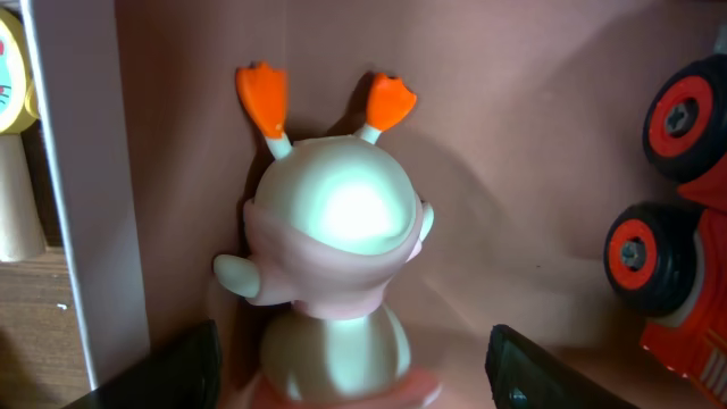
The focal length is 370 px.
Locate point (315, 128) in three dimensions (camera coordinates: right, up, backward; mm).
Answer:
(-17, 27, -137)

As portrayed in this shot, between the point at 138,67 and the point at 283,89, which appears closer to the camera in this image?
the point at 138,67

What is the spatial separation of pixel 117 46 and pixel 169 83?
0.045 ft

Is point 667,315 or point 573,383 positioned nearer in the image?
point 573,383

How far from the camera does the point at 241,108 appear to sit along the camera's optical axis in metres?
0.105

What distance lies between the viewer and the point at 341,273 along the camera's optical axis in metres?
0.099

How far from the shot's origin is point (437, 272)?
147 millimetres

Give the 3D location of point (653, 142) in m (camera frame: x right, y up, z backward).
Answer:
(0.092, 0.019, -0.114)

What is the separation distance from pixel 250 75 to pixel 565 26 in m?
0.100

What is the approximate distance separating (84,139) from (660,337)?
15.7 cm

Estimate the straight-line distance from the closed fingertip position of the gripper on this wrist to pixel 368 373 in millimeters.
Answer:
22

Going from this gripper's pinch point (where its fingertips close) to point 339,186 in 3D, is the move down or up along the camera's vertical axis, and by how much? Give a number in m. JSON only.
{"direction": "up", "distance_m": 0.039}

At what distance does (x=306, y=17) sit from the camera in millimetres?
127

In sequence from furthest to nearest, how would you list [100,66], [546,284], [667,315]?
[546,284]
[667,315]
[100,66]

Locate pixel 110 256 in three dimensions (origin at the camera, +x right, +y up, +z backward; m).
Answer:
(-0.044, -0.009, -0.065)

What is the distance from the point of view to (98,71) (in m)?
0.060

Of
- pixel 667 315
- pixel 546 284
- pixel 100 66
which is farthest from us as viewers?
pixel 546 284

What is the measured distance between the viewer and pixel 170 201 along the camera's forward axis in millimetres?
79

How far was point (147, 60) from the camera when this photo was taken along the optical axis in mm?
70

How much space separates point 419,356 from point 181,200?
0.121m

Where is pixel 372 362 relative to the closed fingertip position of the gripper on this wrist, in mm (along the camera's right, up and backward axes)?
(4, -14, -16)

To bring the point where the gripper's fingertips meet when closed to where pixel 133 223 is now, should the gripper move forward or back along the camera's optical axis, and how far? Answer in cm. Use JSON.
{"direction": "back", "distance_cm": 2.5}

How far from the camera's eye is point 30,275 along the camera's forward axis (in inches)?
7.05

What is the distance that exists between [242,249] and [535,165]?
10.3 centimetres

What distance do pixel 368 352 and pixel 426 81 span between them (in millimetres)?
92

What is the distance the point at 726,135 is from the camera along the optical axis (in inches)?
3.71

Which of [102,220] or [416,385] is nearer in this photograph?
[102,220]
